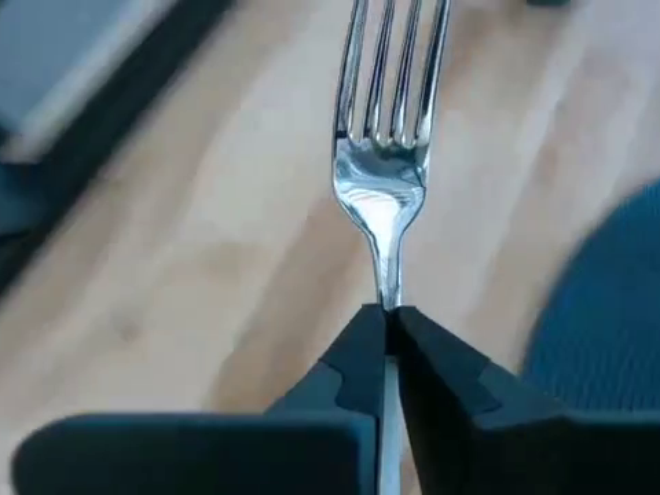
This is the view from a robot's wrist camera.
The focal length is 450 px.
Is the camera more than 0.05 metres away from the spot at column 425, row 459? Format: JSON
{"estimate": true}
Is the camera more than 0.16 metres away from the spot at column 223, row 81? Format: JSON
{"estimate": true}
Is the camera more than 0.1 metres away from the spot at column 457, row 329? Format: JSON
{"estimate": true}
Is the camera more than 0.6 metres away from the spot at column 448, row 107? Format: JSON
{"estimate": false}
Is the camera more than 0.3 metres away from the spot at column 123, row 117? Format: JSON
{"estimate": false}
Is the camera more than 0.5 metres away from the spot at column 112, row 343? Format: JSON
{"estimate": false}
